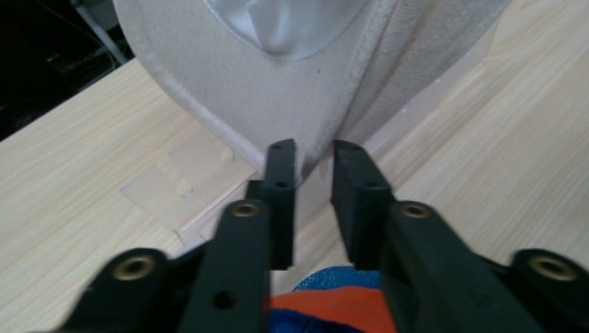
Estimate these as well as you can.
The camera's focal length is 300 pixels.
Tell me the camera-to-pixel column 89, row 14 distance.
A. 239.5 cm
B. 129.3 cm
B
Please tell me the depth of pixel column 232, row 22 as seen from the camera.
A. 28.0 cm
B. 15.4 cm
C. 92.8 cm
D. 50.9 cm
B
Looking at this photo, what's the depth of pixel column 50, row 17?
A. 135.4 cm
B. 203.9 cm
A
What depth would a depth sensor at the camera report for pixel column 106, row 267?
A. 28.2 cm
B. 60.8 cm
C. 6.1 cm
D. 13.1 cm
C
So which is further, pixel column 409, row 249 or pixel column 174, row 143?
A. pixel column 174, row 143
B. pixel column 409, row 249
A
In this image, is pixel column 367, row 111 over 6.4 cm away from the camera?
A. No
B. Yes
B
